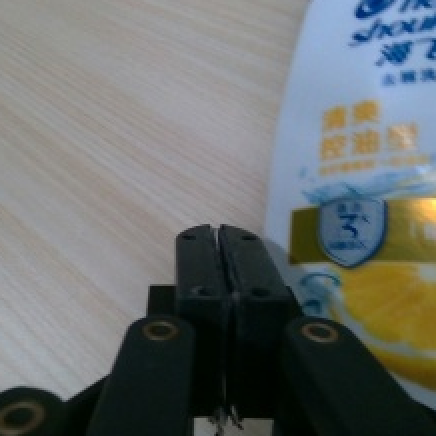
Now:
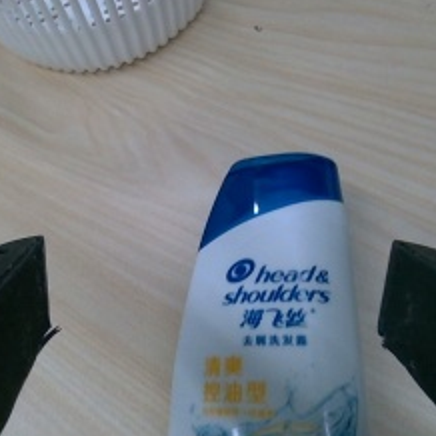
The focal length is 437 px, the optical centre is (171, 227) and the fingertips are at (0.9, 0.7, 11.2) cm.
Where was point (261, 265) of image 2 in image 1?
out of view
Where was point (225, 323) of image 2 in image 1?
[352, 65]
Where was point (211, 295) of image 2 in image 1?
[331, 37]
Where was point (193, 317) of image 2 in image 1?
[304, 67]
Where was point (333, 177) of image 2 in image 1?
out of view
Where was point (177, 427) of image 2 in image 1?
[279, 198]
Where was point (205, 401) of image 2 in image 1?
[322, 159]
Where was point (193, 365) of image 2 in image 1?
[304, 122]
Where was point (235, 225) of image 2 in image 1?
out of view
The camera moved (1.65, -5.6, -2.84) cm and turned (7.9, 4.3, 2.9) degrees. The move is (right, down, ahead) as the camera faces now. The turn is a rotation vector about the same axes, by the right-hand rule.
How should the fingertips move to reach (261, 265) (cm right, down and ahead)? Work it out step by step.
Same point in image 1: out of view, so can't triangulate
Estimated depth ≈ 14.1 cm
Right of the camera = (x - centre x) * depth / focal length = (261 - 171) * 14.1 / 437 = 2.9 cm
Down from the camera = (y - centre y) * depth / focal length = (265 - 227) * 14.1 / 437 = 1.2 cm
From the fingertips = (right, down, depth) - fingertips = (2.9, 1.2, 14.1) - (0.9, 0.7, 11.2) = (2.0, 0.5, 2.9) cm
Between the fingers? no
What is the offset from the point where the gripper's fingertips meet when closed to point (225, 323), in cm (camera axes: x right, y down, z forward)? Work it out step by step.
Same point in image 1: (352, 65)
Lens distortion: small
With the camera's turn undone = (352, 65) rotated by (-7.9, -4.3, -2.9) degrees = (302, 126)
Shift in y = 126 - 323 = -197 px
Pixels from centre = 126 - 227 = -101 px
Depth = (focal length * move down - pixels from centre * move ahead) / shift = (437 * (-5.6) - (-101) * (-2.84)) / (-197) = (-2447.2 - 286.84) / (-197) = -2734.04 / (-197) = 13.9 cm
Right of the camera = (x - centre x) * depth / focal length = (225 - 171) * 13.9 / 437 = 1.7 cm
Down from the camera = (y - centre y) * depth / focal length = (323 - 227) * 13.9 / 437 = 3.1 cm
From the fingertips = (right, down, depth) - fingertips = (1.7, 3.1, 13.9) - (0.9, 0.7, 11.2) = (0.8, 2.4, 2.7) cm
Between the fingers? no
